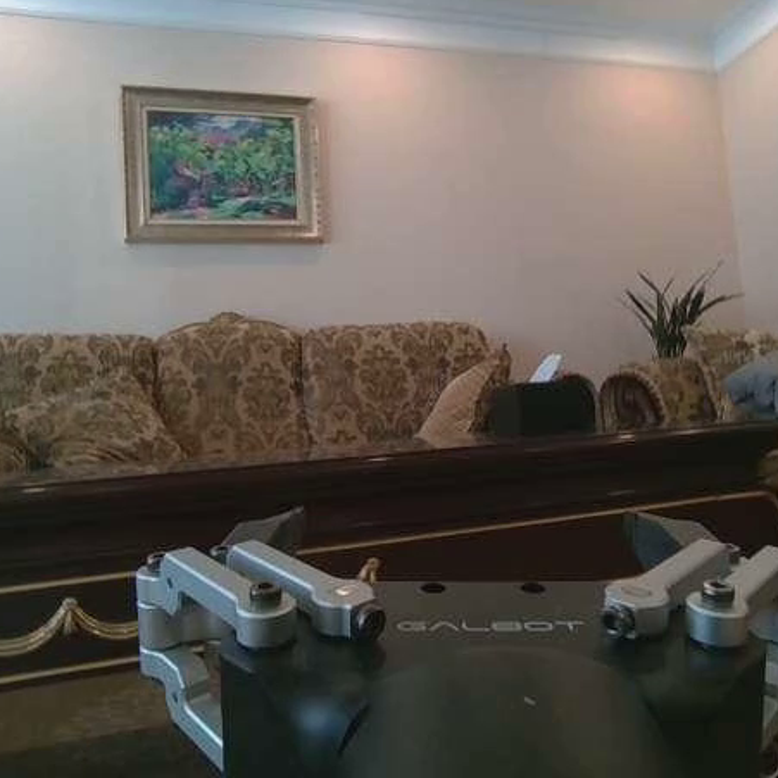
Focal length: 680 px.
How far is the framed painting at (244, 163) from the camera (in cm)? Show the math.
Real size ≈ 80.0 cm
Opposite edges: (125, 163), (319, 163)
Size in the image = 319 - 125 = 194 px
Depth = focal length × real size / size in the image = 680 × 80.0 / 194 = 280.4 cm
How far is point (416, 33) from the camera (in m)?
3.195
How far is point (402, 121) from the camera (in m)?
3.138
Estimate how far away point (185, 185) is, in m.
2.821
